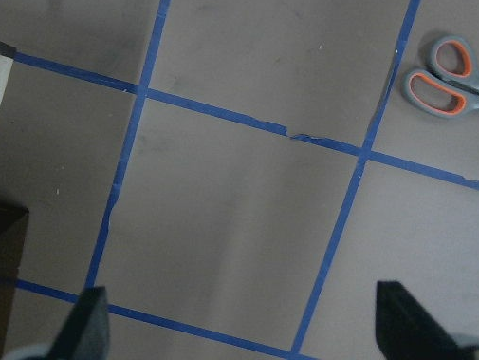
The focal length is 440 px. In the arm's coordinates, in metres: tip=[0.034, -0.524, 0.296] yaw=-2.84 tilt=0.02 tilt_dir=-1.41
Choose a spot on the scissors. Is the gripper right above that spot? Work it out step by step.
Scissors: pixel (472, 93)
Where the gripper would land: (219, 165)
Offset right in the image: about 0.254 m
Offset up in the image: about 0.069 m
Image right, in the arm's axes = (cos(yaw), sin(yaw)) = (cos(-2.84), sin(-2.84)) = (-0.955, -0.297)
Image up, in the arm's axes = (-sin(yaw), cos(yaw)) = (0.297, -0.955)
Move = offset right * image right + offset up * image up = 0.254 * (-0.955, -0.297) + 0.069 * (0.297, -0.955) = (-0.222, -0.141) m
Target = tip + move = (0.034, -0.524) + (-0.222, -0.141) = (-0.188, -0.665) m
Length of the move = sqrt((-0.222)^2 + (-0.141)^2) = 0.263 m
Lined up (within 0.02 m)? 0.263 >= 0.02, so no
